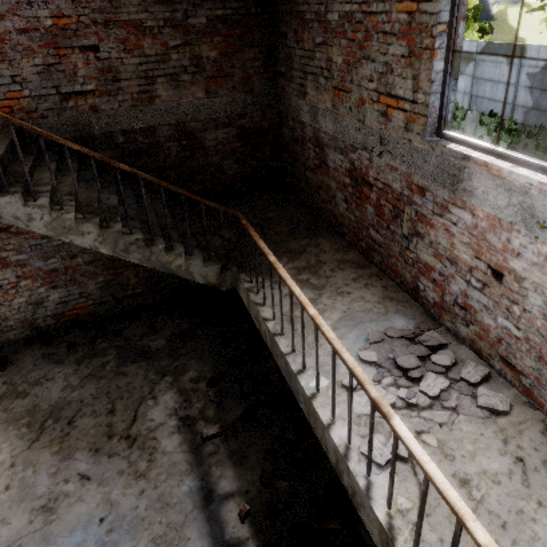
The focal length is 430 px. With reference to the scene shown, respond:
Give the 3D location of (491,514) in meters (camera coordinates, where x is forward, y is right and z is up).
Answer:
(2.95, 1.40, -1.51)

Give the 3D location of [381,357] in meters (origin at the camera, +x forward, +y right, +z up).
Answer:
(4.08, 1.01, -0.74)

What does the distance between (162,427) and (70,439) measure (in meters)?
1.14

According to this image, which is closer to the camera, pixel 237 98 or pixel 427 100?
pixel 427 100

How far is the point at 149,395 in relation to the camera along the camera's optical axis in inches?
248

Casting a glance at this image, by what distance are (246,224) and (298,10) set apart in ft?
10.2

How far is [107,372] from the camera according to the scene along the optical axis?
6.69 meters

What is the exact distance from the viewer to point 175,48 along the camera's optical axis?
19.3 ft

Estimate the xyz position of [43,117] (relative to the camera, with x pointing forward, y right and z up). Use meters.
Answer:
(5.77, -3.20, 2.20)

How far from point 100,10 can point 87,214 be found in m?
2.99

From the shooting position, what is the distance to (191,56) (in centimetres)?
602

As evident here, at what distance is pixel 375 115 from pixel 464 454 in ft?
10.6

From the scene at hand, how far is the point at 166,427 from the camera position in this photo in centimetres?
584

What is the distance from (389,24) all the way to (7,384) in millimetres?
6964

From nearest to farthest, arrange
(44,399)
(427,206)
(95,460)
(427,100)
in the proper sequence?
(427,100)
(427,206)
(95,460)
(44,399)

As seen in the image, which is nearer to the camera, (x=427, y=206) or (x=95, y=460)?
(x=427, y=206)

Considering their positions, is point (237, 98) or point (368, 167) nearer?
point (368, 167)

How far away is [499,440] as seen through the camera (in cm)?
335

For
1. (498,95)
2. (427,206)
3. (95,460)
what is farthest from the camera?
(498,95)

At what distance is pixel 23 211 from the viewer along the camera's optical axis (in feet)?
13.5

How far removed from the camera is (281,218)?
21.6 ft

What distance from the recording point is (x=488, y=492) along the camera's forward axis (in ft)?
10.0

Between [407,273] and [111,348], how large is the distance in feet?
15.9
